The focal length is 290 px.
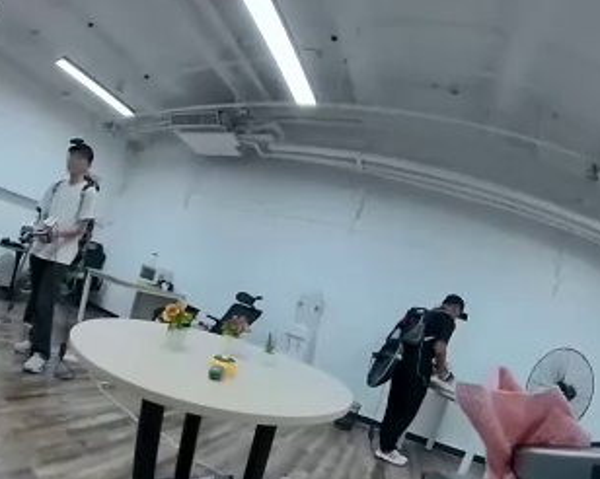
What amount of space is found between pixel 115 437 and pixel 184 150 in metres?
4.90

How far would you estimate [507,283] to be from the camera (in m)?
2.97

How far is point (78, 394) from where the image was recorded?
1.72 metres

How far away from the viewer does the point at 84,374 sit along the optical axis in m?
2.09

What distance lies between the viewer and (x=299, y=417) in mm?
611

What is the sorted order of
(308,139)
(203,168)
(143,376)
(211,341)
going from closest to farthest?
(143,376) → (211,341) → (308,139) → (203,168)

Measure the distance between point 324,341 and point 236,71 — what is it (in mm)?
3544

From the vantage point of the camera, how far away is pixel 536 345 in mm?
2583

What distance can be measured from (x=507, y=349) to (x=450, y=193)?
189.3 centimetres

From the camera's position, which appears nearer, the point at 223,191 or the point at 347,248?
the point at 347,248

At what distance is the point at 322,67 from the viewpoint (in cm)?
349.0

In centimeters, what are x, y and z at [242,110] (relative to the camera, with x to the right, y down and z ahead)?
(-69.3, -158.3, 367.0)

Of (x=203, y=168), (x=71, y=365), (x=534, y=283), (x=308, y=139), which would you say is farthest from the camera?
(x=203, y=168)

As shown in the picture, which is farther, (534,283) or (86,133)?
(86,133)

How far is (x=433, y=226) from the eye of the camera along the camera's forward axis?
3.50 meters

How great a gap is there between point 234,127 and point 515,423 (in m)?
4.54

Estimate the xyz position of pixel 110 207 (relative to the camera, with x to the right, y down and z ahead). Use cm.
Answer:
(-358.1, -77.8, 539.3)

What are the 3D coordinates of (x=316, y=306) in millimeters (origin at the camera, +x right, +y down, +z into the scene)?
(187, 771, 3380)

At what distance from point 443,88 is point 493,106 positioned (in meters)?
0.61

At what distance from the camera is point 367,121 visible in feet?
12.38

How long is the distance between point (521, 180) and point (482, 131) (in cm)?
75.7

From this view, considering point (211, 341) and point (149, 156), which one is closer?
point (211, 341)

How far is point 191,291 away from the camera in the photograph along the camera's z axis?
4.22 metres
